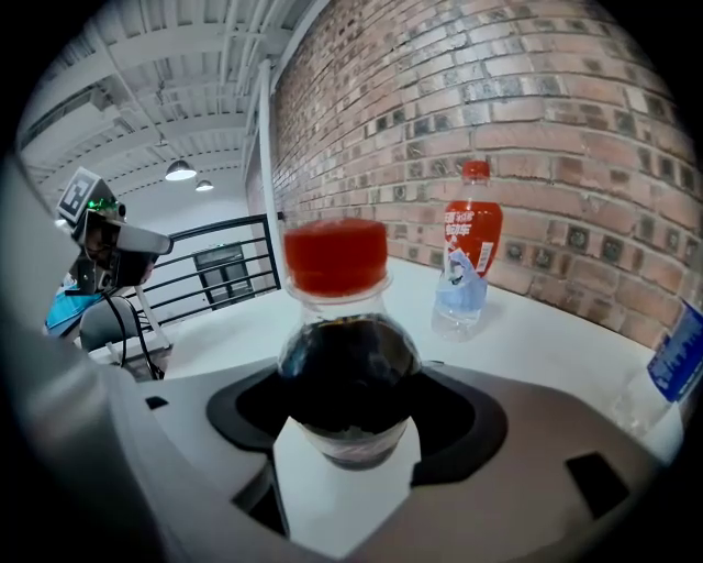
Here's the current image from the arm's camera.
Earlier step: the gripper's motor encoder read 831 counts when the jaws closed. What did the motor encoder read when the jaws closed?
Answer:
The motor encoder read 831 counts when the jaws closed.
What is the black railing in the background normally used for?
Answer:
Keeping people from falling
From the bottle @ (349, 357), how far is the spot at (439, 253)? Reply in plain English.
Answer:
I'd say 0.443 m.
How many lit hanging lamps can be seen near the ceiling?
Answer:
Two
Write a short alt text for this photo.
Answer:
A robot gripper holds a bottle of dark liquid above a white table beside a brick wall.
